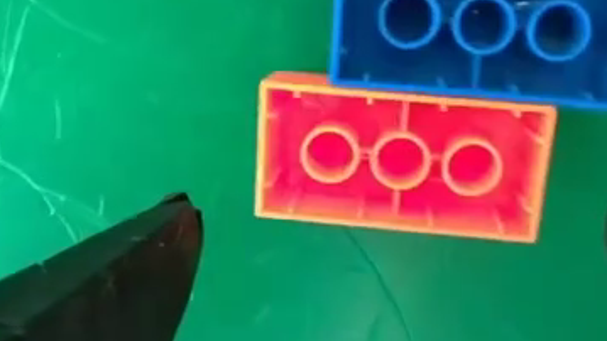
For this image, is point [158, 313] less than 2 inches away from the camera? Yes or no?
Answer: no
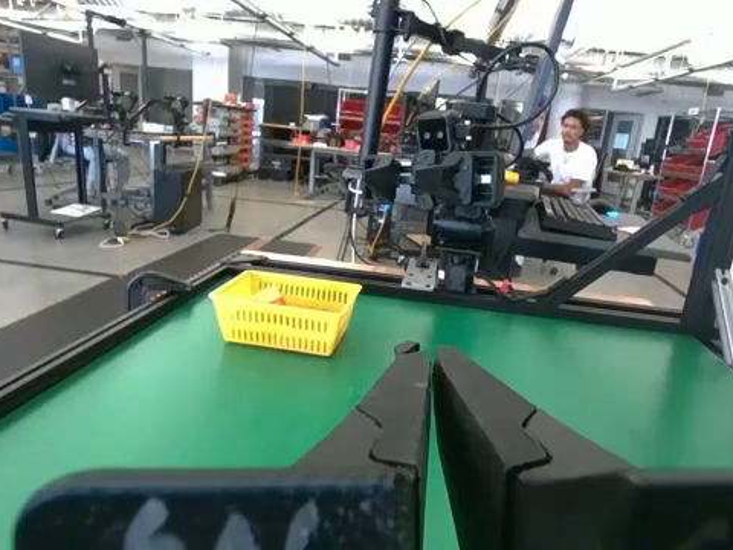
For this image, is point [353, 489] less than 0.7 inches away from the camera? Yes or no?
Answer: no
